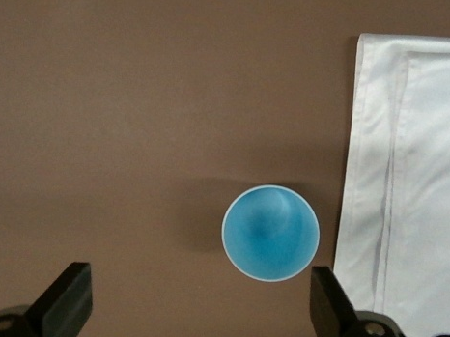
From the fingertips, the distance to the blue cup at [270, 232] comes to 22.2 centimeters.
